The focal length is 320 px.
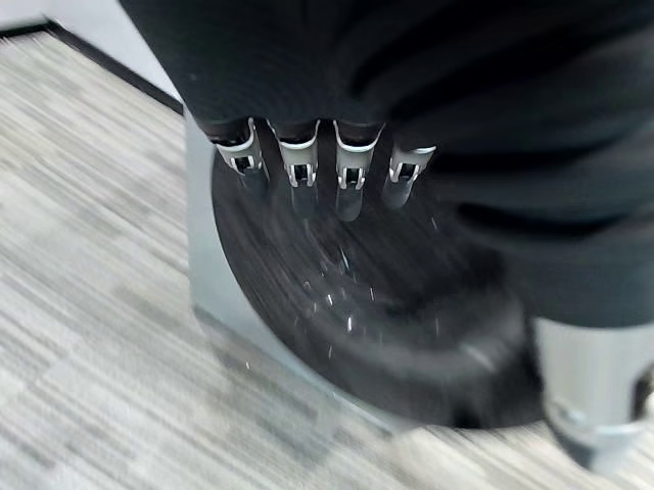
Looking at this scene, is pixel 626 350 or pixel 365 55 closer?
pixel 365 55

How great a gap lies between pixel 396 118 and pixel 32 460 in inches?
26.78

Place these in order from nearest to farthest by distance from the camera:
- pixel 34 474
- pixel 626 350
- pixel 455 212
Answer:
pixel 455 212, pixel 626 350, pixel 34 474

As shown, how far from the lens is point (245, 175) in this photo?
162mm

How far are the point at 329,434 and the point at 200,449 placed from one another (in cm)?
22.3

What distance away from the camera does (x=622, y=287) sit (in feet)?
0.272

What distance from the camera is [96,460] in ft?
1.588

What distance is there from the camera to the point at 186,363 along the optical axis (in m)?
0.598

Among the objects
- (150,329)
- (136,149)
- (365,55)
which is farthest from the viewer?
(136,149)

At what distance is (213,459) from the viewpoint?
528mm

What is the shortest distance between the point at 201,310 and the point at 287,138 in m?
0.614

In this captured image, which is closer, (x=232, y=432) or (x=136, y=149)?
(x=232, y=432)

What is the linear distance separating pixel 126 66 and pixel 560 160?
1.338 meters

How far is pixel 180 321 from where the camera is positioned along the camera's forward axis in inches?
25.13

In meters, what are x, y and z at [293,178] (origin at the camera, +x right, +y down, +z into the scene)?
(-0.021, -0.045, 0.167)

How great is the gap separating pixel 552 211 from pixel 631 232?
0.052 feet

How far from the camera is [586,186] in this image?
0.204ft

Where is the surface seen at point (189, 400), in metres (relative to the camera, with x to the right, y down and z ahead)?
(-0.254, 0.241, 0.565)

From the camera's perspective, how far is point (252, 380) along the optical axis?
0.615 metres

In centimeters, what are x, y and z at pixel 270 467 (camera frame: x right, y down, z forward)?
(-10.8, 34.5, 54.6)

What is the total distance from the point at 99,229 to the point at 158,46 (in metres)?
0.795

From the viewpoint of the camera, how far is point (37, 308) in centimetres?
57.5
